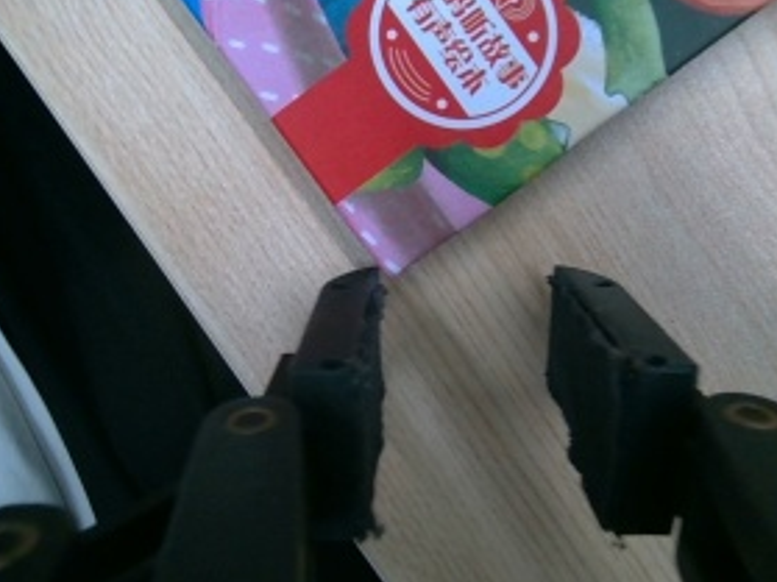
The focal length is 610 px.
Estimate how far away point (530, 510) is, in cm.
11.4
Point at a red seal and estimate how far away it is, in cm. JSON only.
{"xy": [460, 26], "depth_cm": 10.1}
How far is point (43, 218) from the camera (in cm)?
16.7
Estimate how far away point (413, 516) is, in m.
0.114
